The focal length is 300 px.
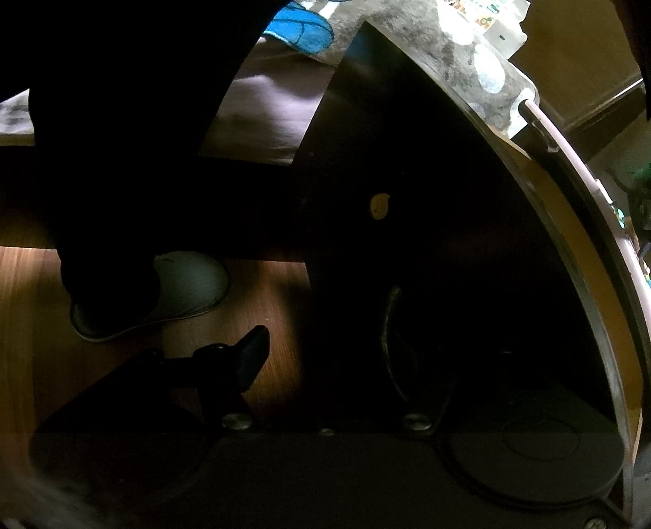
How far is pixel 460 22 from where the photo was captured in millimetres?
263

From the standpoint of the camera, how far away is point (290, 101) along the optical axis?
0.27 m

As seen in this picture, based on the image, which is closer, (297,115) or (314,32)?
(314,32)

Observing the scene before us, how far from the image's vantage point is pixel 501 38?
31.7 centimetres

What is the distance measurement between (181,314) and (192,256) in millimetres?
84

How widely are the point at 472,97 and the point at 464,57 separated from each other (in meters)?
0.06

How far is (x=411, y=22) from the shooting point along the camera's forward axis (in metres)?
0.24

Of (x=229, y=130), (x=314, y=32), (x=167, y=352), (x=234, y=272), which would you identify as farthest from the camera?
(x=234, y=272)

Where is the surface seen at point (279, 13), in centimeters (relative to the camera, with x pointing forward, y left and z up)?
(19.8, 4.4, 22.8)

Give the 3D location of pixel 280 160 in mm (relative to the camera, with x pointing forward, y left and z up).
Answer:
(319, 53, 119)

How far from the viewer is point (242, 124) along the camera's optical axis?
268mm

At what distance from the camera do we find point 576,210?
257mm

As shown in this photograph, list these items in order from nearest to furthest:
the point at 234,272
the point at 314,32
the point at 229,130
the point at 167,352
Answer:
the point at 314,32
the point at 229,130
the point at 167,352
the point at 234,272

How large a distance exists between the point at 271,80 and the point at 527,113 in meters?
0.31

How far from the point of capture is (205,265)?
40.4 cm

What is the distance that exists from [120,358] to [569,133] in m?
0.80

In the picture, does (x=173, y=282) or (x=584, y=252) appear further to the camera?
(x=173, y=282)

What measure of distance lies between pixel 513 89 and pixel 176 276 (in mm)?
570

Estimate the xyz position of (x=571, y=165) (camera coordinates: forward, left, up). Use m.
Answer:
(0.246, -0.275, 0.116)

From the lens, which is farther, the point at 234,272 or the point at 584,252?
the point at 234,272

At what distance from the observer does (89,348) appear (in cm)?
29.7

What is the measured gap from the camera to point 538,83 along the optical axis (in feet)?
1.33

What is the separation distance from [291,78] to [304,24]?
0.191 feet
